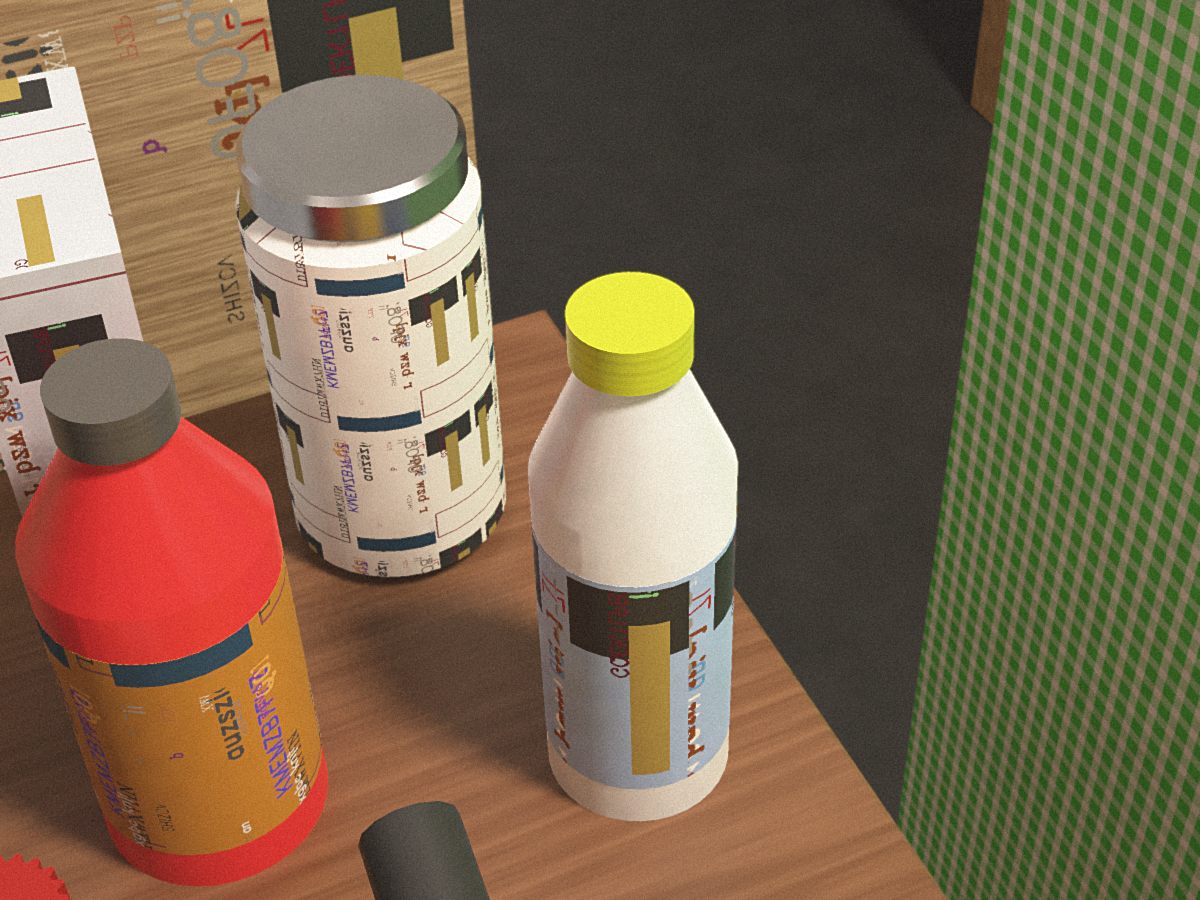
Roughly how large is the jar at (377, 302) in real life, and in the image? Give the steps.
Actual span ≈ 15.5 cm
Endpoints: (335, 77), (429, 570)
Apparent span = √((429 − 335)² + (570 − 77)²) = 502 px
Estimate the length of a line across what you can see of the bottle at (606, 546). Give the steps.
Actual span ≈ 5.1 cm
Endpoints: (533, 546), (734, 546)
Apparent span = 734 − 533 = 201 px
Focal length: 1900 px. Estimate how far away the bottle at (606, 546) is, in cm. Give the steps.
Depth = focal length × actual span ÷ apparent span = 1900 × 5.1 ÷ 201 = 48.2 cm
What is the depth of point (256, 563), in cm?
46.3
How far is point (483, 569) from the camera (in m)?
0.61
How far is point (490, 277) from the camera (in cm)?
185.4
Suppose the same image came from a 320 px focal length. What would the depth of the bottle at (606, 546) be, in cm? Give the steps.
Depth = focal length × actual span ÷ apparent span = 320 × 5.1 ÷ 201 = 8.1 cm
